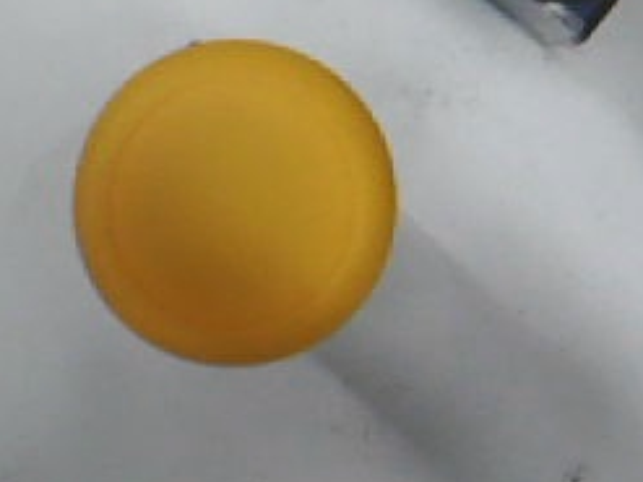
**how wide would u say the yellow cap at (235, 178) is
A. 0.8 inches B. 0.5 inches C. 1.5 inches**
C. 1.5 inches

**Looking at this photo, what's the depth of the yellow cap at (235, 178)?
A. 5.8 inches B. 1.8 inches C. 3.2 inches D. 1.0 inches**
A. 5.8 inches

